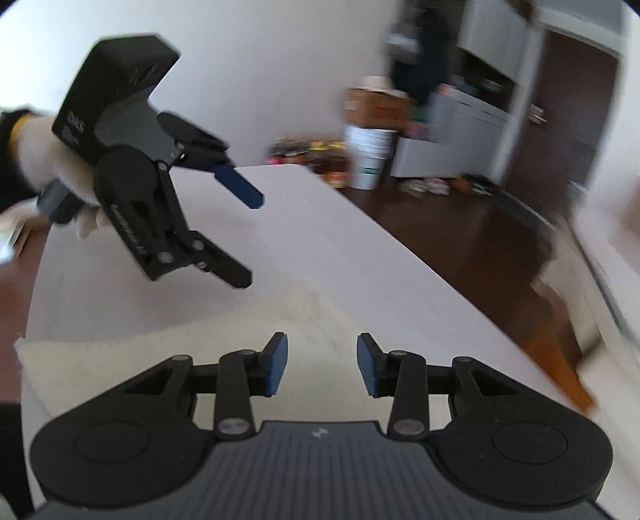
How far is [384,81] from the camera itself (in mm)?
1633

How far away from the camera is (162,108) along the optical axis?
4.067ft

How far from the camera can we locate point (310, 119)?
5.693 feet

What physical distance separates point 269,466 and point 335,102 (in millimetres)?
2054

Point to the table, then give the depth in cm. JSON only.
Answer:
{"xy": [360, 248], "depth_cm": 28.0}

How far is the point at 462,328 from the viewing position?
217mm

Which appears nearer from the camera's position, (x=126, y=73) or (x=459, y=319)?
(x=126, y=73)

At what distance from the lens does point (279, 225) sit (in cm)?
28.8

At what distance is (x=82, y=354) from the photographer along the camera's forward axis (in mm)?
139

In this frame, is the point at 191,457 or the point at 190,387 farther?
the point at 190,387

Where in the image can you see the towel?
[168, 352]

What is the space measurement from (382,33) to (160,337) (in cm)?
222.7

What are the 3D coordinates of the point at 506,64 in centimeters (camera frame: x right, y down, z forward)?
(169.0, -189.3, 181.0)

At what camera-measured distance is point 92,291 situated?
7.03 inches

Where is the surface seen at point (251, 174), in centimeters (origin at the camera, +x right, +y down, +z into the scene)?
(-9.3, -13.0, 37.7)

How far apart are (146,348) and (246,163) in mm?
1761

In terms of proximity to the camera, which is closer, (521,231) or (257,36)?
(257,36)

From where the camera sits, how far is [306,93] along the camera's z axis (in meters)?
1.603

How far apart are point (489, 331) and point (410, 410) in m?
0.199
